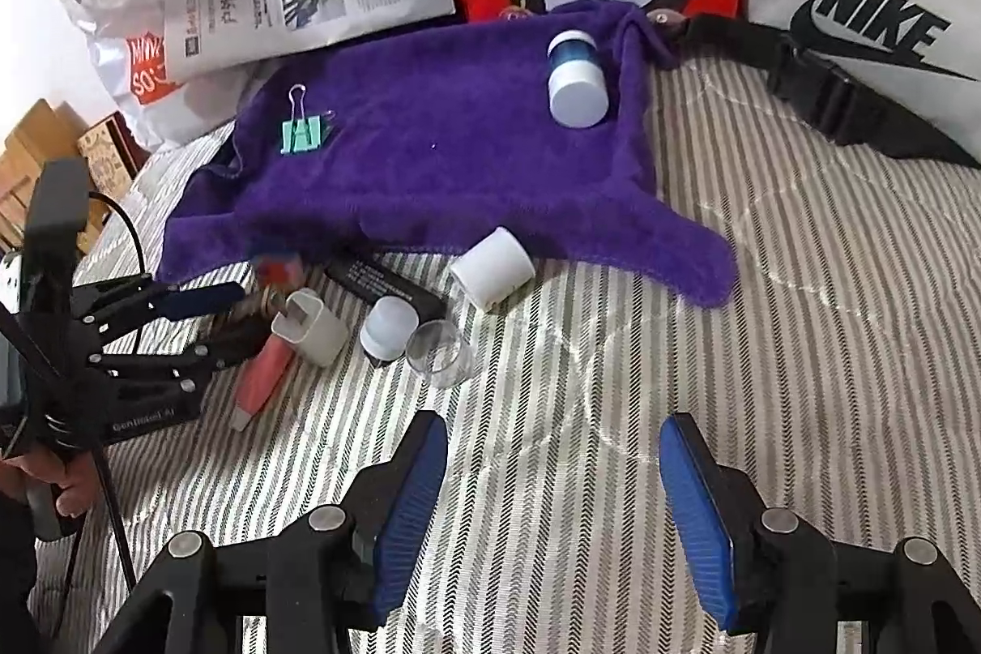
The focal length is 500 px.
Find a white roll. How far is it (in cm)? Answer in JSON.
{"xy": [495, 266], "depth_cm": 22.1}
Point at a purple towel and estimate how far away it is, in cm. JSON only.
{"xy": [445, 145], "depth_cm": 31.3}
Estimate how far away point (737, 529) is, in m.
0.075
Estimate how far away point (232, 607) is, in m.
0.061
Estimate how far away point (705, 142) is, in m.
0.286
